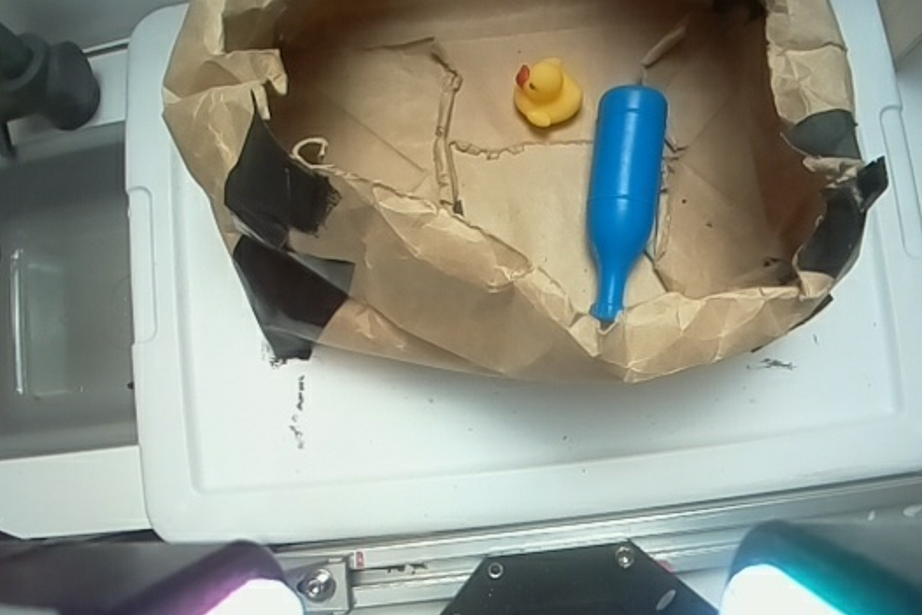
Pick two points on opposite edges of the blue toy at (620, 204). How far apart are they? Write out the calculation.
Physical size ≈ 3.4 cm
Opposite edges: (587, 201), (658, 208)
Size in the image = √((658 - 587)² + (208 - 201)²) = 71 px
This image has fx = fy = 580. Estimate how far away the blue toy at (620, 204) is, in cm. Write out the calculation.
Depth = focal length × physical size / size in the image = 580 × 3.4 / 71 = 27.8 cm
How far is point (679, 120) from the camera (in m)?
0.293
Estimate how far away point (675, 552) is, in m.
0.284
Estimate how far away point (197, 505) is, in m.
0.290
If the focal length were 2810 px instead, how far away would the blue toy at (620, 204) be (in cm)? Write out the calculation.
Depth = focal length × physical size / size in the image = 2810 × 3.4 / 71 = 134.6 cm
